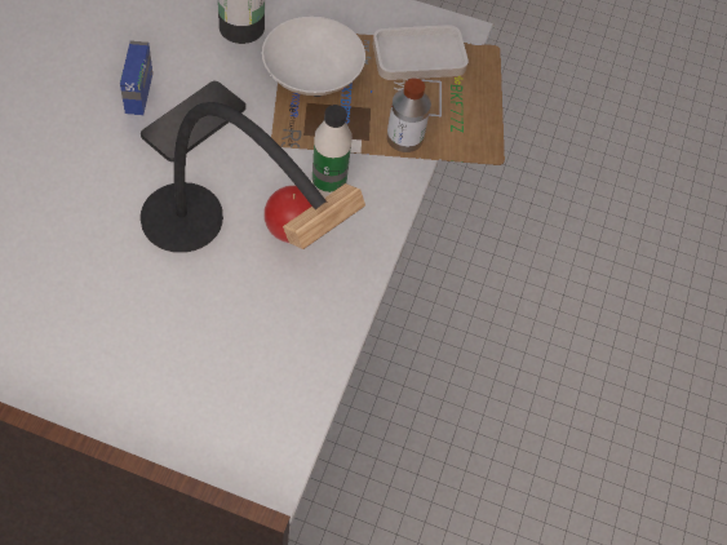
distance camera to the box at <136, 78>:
1.50 m
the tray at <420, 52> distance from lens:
1.66 m
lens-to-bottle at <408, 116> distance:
1.48 m
